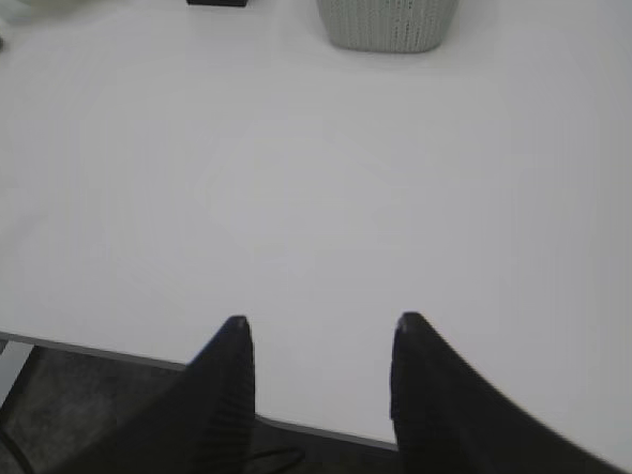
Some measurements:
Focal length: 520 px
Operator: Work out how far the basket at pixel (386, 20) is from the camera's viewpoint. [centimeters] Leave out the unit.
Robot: 50.3
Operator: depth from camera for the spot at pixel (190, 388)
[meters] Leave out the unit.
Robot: 0.087
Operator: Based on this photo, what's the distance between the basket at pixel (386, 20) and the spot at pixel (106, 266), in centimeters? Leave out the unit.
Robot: 33.9
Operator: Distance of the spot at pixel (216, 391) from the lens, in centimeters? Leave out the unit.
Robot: 8.7
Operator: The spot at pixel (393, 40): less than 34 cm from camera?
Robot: No.
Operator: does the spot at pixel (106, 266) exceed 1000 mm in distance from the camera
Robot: No.
